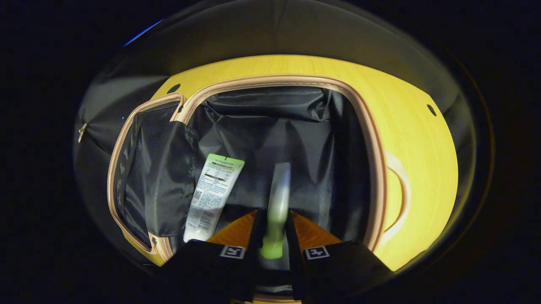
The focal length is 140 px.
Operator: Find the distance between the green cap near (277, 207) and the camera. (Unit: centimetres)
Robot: 12.9
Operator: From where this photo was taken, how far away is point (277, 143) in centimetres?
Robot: 18.5
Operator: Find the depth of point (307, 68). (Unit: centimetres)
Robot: 25.5
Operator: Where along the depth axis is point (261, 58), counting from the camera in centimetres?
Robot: 28.9
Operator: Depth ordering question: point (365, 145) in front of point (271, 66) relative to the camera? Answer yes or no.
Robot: yes
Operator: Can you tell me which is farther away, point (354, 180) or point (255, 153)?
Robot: point (255, 153)
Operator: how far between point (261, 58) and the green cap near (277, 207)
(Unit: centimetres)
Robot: 40.8
